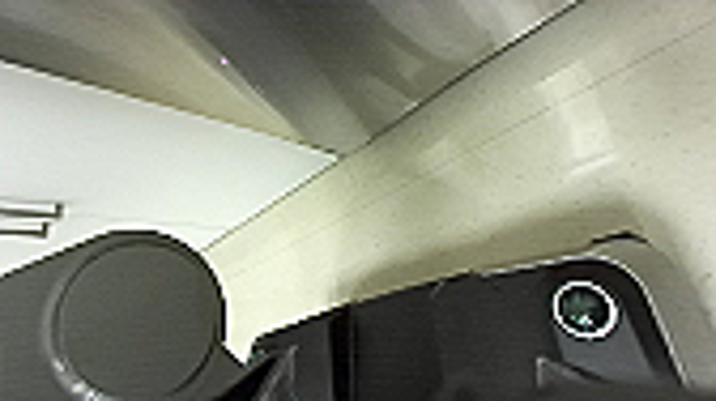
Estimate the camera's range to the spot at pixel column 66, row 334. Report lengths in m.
The camera is 0.236 m from the spot at pixel column 66, row 334.

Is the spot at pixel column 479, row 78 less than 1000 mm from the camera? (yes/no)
Yes.

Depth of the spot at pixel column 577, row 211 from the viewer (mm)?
The spot at pixel column 577, row 211 sits about 647 mm away.

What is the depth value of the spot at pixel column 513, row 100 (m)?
Its depth is about 0.734 m.

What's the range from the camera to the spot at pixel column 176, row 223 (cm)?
102.4 cm.

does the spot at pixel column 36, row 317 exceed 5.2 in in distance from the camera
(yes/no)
Yes.

